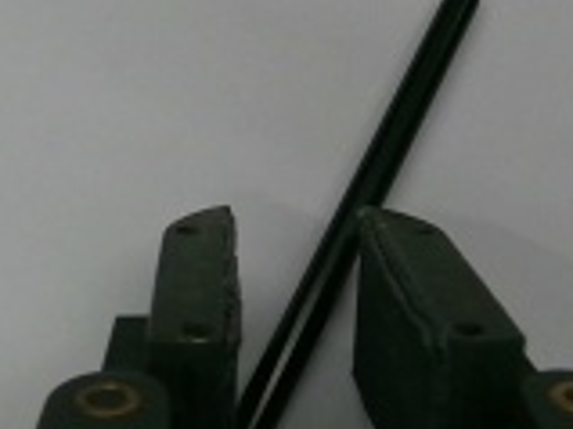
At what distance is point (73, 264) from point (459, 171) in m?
0.060

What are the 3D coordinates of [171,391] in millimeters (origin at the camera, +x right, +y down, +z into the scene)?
(-11, 16, 72)

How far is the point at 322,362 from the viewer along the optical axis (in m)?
0.109

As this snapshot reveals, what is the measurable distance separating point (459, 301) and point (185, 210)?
0.170ft

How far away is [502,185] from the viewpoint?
0.121 meters

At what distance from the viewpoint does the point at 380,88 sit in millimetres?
126

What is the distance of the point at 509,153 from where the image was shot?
12.3 centimetres

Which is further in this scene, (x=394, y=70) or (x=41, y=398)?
(x=394, y=70)

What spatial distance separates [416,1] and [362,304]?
6.4cm

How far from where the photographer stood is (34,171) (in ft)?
0.387

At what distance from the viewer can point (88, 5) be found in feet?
0.427

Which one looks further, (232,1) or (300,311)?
(232,1)

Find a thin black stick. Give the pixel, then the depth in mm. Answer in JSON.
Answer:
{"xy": [387, 135], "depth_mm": 122}

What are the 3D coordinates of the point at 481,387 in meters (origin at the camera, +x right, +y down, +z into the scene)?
(0.018, 0.016, 0.072)

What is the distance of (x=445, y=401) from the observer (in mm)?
73

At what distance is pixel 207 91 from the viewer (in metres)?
0.125

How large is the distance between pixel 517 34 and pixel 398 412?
7.6 centimetres

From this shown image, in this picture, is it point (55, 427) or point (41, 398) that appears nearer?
point (55, 427)
